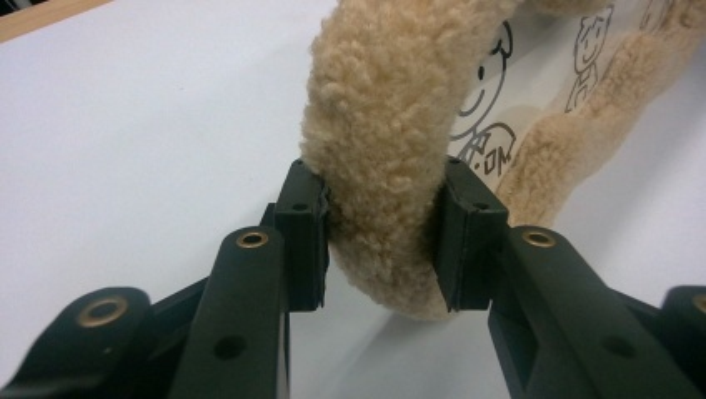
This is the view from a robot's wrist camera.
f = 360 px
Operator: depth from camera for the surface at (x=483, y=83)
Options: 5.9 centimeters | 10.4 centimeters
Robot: 10.4 centimeters
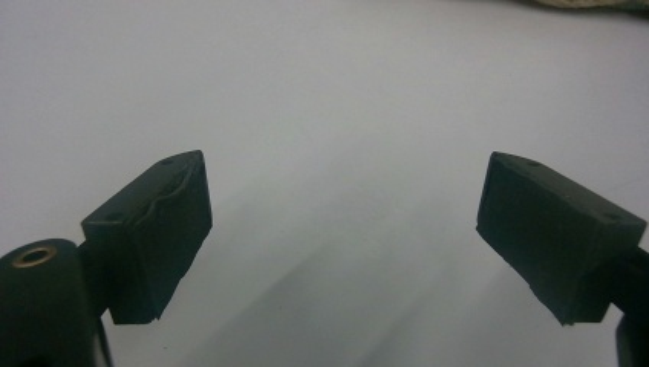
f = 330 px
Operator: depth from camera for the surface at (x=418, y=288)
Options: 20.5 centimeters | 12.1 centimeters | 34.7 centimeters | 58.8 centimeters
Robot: 12.1 centimeters
